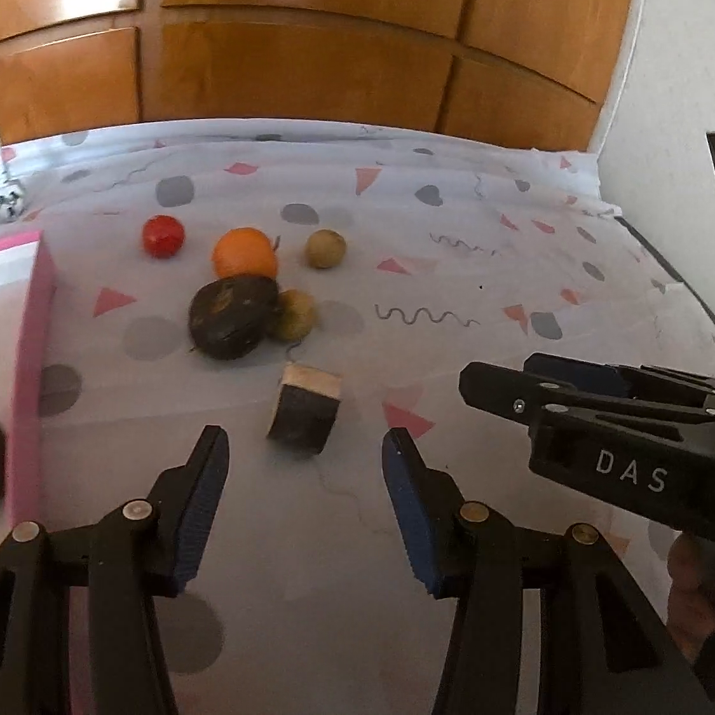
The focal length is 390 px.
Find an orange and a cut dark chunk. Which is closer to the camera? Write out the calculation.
Orange: pixel (245, 252), depth ≈ 20.4 cm
Cut dark chunk: pixel (305, 410), depth ≈ 13.9 cm
Depths: 13.9 < 20.4
Closer to the camera: cut dark chunk
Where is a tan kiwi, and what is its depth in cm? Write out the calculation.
Location: (325, 248)
Edges: (304, 249), (347, 249)
Apparent size = 347 - 304 = 43 px
Physical size ≈ 2.8 cm
Distance = focal length * physical size / apparent size = 390 * 2.8 / 43 = 25.4 cm
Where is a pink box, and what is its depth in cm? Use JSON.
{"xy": [28, 346], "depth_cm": 14.2}
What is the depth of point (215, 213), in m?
0.278
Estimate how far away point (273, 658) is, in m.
0.094
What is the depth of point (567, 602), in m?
0.046
